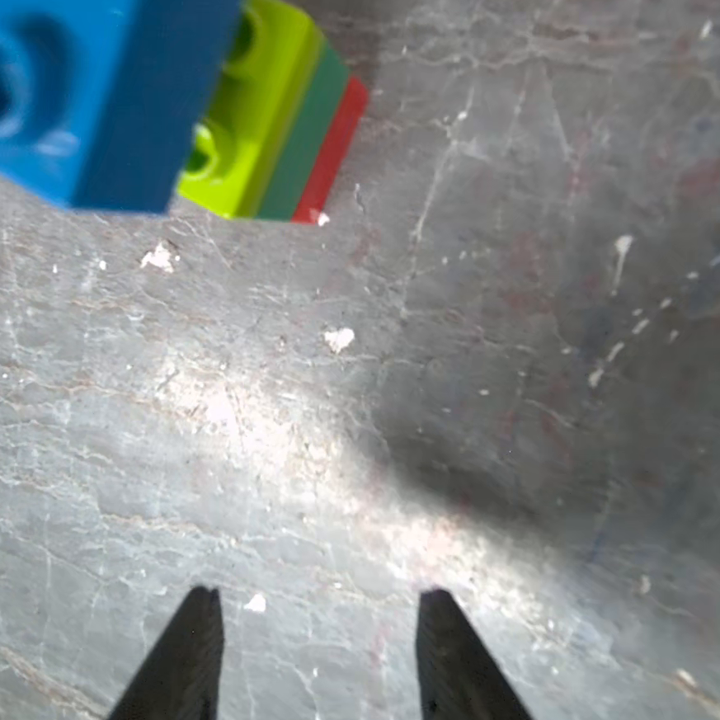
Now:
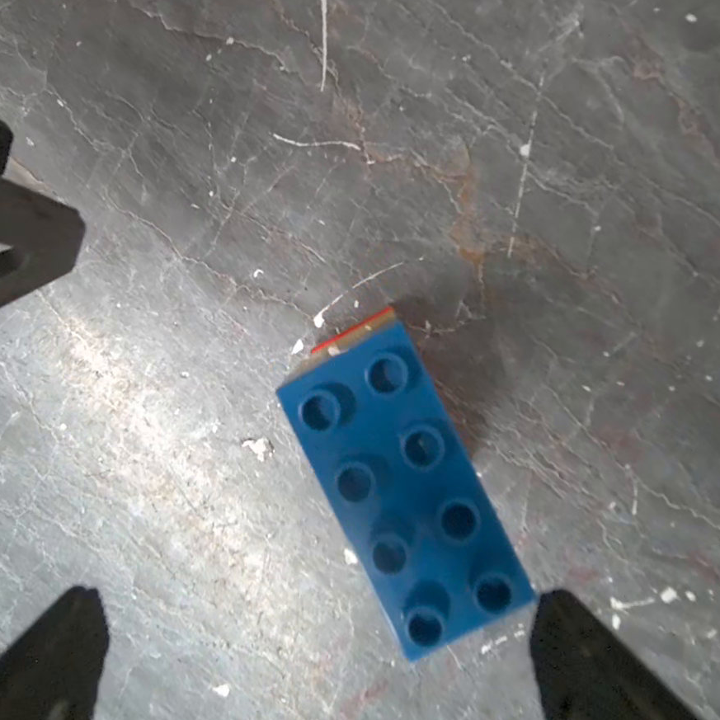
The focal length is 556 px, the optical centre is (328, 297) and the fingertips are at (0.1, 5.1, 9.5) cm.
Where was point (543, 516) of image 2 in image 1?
[593, 119]
